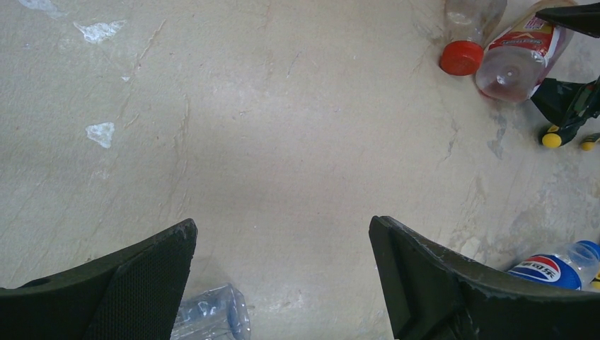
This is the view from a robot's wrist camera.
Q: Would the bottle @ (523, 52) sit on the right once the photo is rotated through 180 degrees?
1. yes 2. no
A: 2
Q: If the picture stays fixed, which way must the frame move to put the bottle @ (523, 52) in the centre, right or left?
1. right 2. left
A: 1
